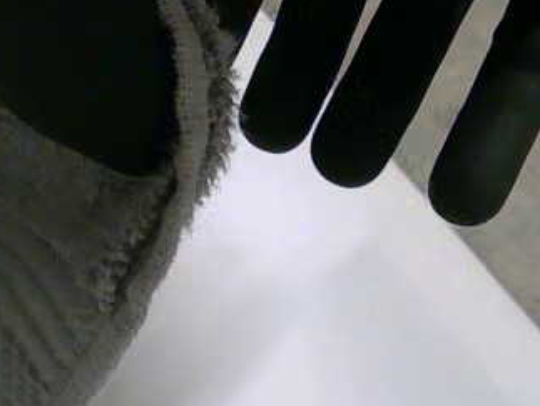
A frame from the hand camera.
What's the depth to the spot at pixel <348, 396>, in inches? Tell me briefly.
Roughly 13.9 inches from the viewpoint.
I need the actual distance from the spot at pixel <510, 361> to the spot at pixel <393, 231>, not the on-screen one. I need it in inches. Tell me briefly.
Roughly 5.6 inches in a straight line.
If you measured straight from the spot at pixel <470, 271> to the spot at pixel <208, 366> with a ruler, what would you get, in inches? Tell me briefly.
Approximately 14.9 inches.
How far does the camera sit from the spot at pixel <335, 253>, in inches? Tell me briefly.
I'd estimate 17.7 inches.
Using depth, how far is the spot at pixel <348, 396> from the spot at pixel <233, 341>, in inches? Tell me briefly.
Around 3.1 inches.
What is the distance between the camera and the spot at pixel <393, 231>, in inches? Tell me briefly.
It's about 21.5 inches away.
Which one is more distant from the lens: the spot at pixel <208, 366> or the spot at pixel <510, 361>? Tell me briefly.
The farther one is the spot at pixel <510, 361>.
